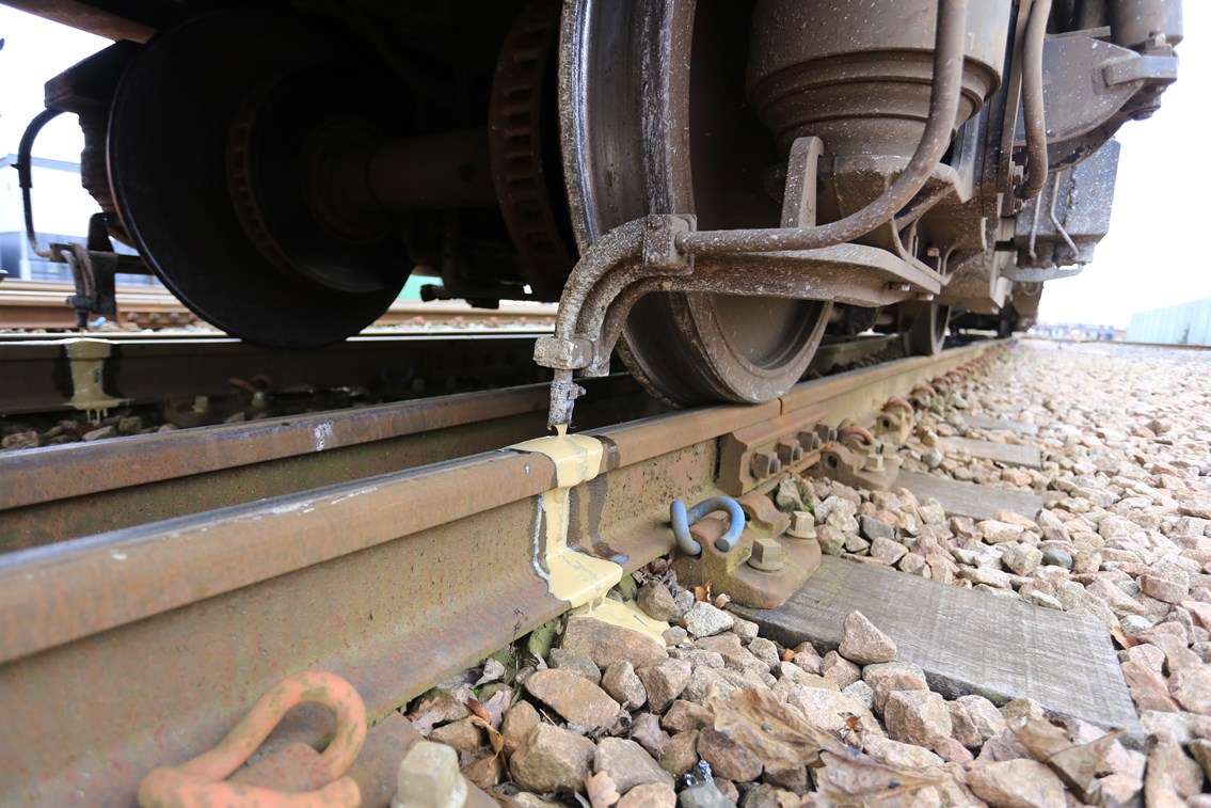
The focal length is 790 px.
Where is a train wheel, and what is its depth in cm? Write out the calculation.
Position in the image: (256, 177)
Endpoints: (193, 19), (323, 344)
Span in pixels = sqrt((323 - 193)^2 + (344 - 19)^2) = 350 px
Real span: about 81.0 cm
Depth = focal length * real span / span in pixels = 790 * 81.0 / 350 = 182.8 cm
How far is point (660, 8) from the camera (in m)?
1.013
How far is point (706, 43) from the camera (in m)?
1.280
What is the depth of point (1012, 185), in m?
1.392
